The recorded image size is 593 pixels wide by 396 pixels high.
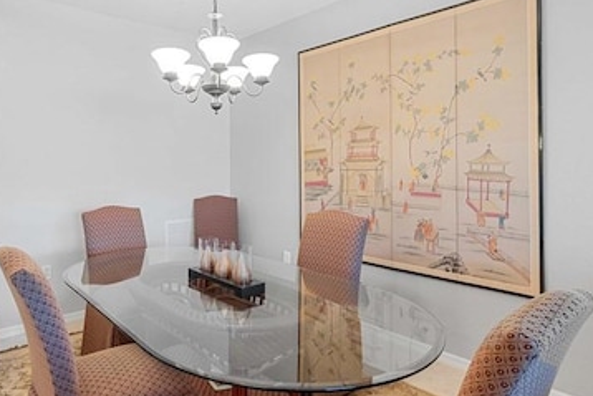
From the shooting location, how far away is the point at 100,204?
363 cm

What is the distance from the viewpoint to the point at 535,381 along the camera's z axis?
1.19m

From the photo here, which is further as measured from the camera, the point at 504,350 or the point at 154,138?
the point at 154,138

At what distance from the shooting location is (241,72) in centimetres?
239

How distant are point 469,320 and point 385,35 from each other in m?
2.01

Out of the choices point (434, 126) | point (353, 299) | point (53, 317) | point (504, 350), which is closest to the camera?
point (504, 350)

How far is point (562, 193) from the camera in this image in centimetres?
265

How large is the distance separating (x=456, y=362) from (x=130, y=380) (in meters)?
2.27

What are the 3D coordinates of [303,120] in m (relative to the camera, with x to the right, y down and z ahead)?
(0.04, -0.70, 3.92)

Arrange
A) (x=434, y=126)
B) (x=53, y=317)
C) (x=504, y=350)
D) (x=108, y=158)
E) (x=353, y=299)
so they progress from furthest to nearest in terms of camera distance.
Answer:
(x=108, y=158), (x=434, y=126), (x=353, y=299), (x=53, y=317), (x=504, y=350)

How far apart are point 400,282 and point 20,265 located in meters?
2.61

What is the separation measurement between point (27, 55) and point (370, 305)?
3.05 metres

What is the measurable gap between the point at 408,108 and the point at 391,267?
3.75ft

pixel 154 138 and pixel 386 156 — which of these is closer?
pixel 386 156

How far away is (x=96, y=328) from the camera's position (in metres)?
2.55

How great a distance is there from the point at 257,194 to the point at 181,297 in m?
2.29

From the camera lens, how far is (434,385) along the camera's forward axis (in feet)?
9.52

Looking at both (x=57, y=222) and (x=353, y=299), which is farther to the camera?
(x=57, y=222)

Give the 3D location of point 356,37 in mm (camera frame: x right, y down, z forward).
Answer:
(444, -1259, 3461)

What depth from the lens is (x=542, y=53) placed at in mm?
2647

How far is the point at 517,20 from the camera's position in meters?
2.71

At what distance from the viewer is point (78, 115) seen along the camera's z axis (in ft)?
11.3

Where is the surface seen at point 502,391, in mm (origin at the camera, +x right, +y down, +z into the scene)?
(427, 409, 1062)
